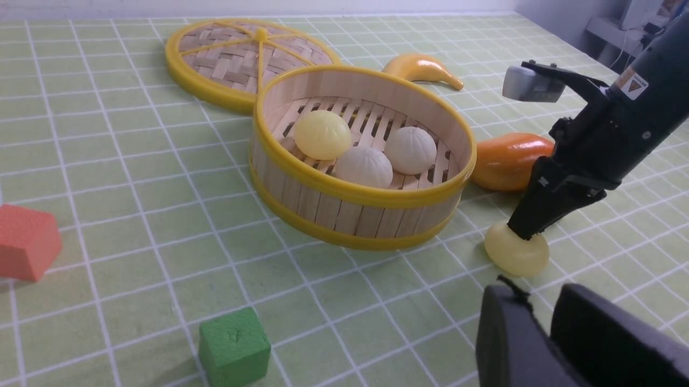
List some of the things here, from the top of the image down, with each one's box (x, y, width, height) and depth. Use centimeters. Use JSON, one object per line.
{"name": "bamboo steamer lid", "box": [165, 19, 175, 95], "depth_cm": 57.3}
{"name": "yellow banana", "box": [382, 53, 82, 37], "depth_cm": 68.0}
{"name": "bamboo steamer basket", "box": [249, 65, 227, 185], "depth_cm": 40.5}
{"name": "white dumpling", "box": [384, 126, 53, 49], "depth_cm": 46.9}
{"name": "orange squash", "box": [471, 133, 83, 59], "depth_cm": 51.4}
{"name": "white dumpling", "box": [335, 146, 58, 42], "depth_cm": 42.3}
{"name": "red block", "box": [0, 204, 62, 78], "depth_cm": 32.1}
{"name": "green block", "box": [199, 307, 72, 80], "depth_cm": 29.6}

